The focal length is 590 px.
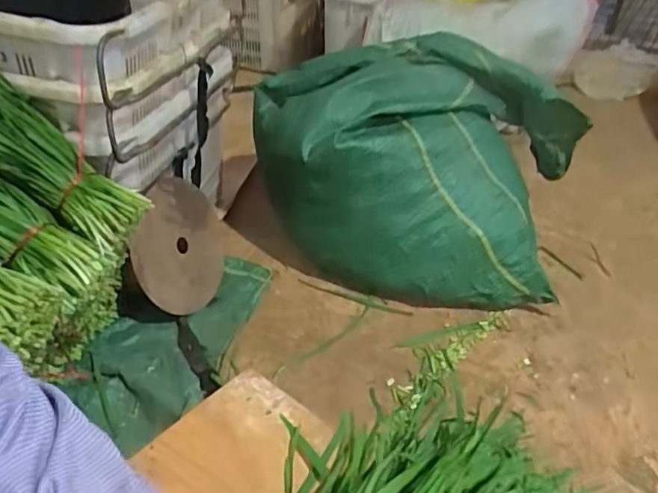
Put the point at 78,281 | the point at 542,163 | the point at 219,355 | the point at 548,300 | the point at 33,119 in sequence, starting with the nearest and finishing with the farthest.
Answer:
1. the point at 78,281
2. the point at 33,119
3. the point at 219,355
4. the point at 548,300
5. the point at 542,163

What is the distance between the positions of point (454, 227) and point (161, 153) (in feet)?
1.763

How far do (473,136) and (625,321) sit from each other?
483 mm

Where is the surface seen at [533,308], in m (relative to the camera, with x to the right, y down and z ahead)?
(0.398, 0.121, 1.147)

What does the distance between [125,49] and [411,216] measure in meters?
0.548

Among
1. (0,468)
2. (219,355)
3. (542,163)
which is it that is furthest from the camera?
(542,163)

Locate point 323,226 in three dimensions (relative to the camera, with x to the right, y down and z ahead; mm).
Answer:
(-11, -38, 1117)

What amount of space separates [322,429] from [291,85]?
78.1 cm

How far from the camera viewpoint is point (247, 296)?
1.141 meters

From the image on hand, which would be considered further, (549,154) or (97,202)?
(549,154)

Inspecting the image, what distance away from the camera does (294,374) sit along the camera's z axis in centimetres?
99.1

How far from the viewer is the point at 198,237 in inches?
43.23

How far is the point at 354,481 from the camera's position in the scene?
514 mm

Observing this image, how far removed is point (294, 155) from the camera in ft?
3.580

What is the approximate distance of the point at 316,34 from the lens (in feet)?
5.644

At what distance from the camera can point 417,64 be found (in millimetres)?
1139

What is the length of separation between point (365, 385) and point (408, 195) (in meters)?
0.346

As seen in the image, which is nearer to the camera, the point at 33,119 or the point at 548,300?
the point at 33,119

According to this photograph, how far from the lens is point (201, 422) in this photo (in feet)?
1.859

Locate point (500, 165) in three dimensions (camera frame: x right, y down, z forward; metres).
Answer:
(0.319, -0.151, 1.097)

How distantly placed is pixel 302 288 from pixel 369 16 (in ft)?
2.948

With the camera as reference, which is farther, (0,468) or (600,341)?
(600,341)

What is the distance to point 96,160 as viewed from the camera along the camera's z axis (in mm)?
873
